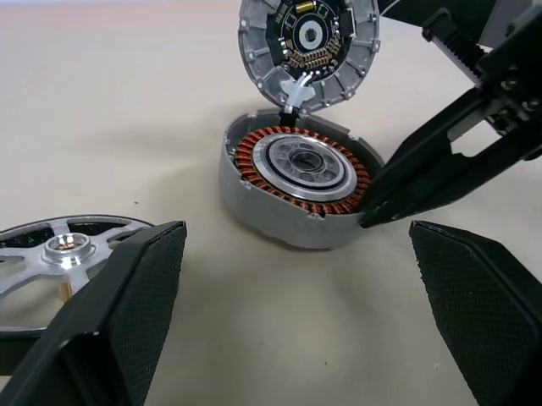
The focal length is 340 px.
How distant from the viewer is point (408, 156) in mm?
145

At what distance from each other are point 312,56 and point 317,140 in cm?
5.3

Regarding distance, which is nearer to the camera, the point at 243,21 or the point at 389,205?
the point at 389,205

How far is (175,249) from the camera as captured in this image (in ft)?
0.31

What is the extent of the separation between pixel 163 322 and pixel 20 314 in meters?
0.08

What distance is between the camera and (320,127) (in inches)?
8.57

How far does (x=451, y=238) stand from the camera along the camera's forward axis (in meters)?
0.08

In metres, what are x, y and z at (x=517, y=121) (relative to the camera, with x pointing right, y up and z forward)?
(0.098, 0.034, 0.133)

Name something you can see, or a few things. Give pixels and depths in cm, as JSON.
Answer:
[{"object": "spoked rotor", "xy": [63, 250], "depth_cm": 12.2}, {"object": "motor housing", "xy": [296, 189], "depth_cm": 17.0}, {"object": "lid", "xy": [309, 50], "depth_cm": 20.3}]

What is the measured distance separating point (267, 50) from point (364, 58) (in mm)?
62

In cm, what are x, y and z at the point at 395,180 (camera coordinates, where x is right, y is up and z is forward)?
(5.5, 1.1, 14.9)

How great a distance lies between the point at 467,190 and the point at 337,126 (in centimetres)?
10.0

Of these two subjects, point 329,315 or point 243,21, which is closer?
point 329,315

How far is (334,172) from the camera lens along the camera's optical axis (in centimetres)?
18.6

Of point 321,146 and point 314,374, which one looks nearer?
point 314,374

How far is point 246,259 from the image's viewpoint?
17.0cm

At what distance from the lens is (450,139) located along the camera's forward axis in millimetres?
141

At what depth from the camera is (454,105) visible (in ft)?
0.47
